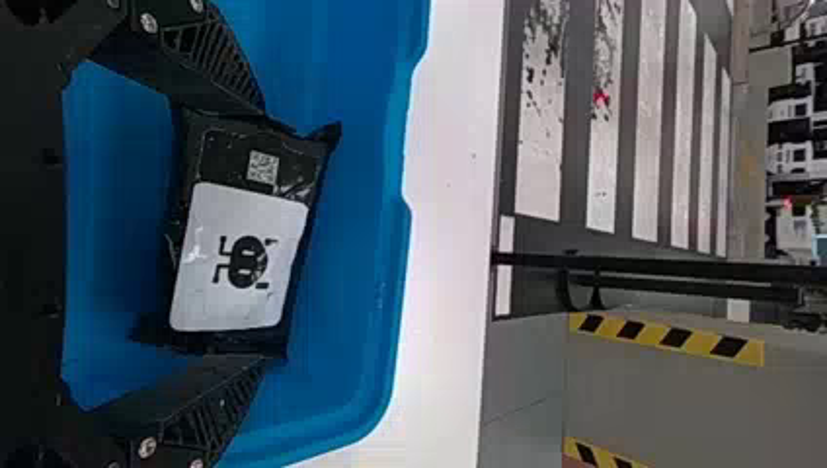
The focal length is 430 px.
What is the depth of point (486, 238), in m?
0.400
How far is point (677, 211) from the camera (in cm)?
367.1
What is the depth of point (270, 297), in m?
0.214
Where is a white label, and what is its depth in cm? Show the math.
Position in the image: (244, 227)
Edge pixels: (226, 329), (252, 193)
Apparent size = √((252 - 226)² + (329 - 193)²) = 138 px
Real size ≈ 6.5 cm
Depth = focal length × real size / apparent size = 430 × 6.5 / 138 = 20.3 cm
